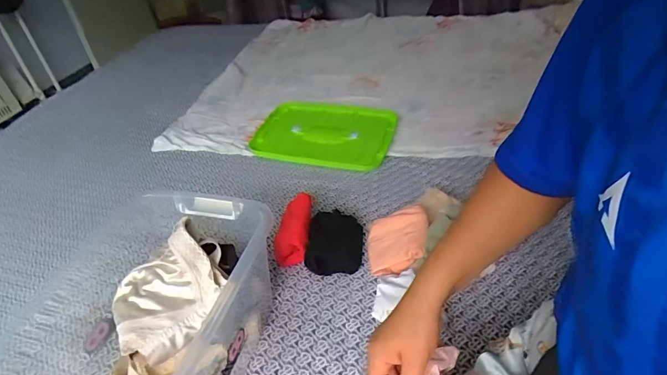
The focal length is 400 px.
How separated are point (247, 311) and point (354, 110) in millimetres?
631

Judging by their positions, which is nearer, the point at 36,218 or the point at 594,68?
the point at 594,68

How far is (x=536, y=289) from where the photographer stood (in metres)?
0.62

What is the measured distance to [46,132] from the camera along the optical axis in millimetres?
1174

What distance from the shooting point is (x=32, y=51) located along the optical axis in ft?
6.87

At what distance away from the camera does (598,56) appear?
8.91 inches

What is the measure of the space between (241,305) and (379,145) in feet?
1.69

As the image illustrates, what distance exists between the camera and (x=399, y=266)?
0.65 meters

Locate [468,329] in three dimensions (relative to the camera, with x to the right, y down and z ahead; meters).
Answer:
(0.196, 0.207, 0.581)

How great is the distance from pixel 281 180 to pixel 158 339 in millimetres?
456

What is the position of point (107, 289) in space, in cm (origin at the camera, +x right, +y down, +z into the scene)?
(-37.7, 17.1, 66.4)

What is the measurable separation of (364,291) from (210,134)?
2.060ft

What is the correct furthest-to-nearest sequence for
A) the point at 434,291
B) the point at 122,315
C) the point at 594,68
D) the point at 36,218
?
the point at 36,218, the point at 122,315, the point at 434,291, the point at 594,68

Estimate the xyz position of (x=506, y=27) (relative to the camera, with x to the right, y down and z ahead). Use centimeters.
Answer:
(66.4, -61.2, 153.5)

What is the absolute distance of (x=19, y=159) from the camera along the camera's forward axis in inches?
41.36

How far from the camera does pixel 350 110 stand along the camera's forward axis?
1065 millimetres

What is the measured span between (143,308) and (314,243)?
10.41 inches

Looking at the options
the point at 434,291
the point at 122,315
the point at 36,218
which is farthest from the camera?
the point at 36,218

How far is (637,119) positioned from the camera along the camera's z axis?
0.21 meters

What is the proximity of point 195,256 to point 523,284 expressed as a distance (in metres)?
0.49

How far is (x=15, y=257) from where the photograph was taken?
2.499 ft

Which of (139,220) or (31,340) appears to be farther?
(139,220)

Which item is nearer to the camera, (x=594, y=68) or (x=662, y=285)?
(x=662, y=285)
